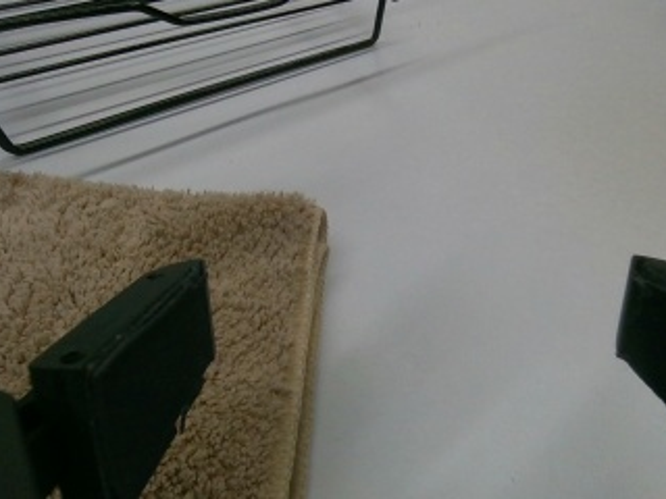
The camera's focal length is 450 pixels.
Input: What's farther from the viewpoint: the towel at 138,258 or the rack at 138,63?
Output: The rack
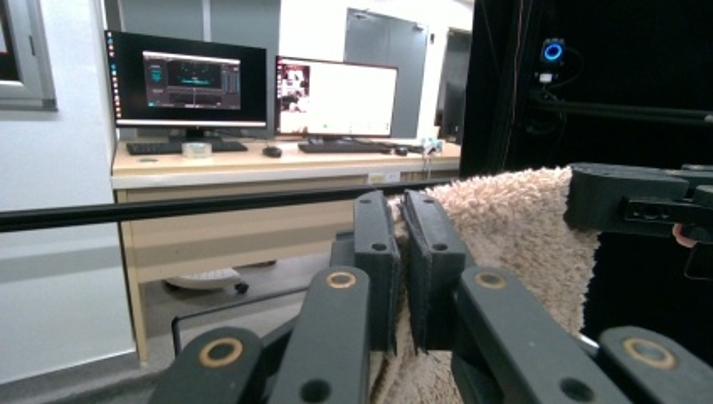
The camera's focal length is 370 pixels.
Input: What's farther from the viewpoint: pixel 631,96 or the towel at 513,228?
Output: Pixel 631,96
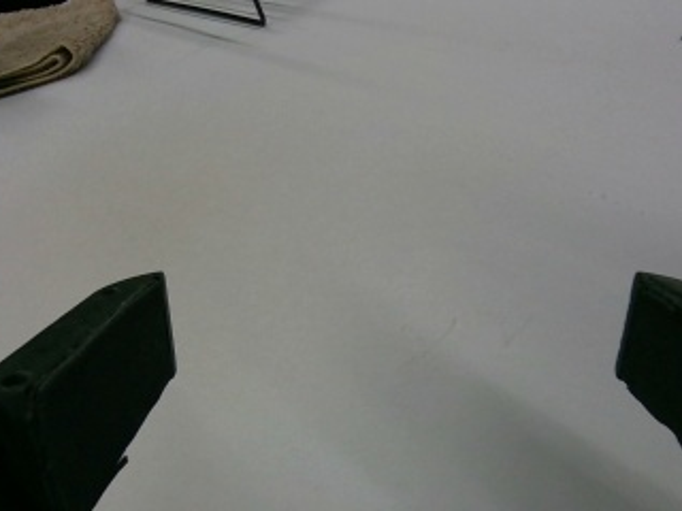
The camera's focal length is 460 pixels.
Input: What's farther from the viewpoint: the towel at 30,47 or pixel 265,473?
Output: The towel at 30,47
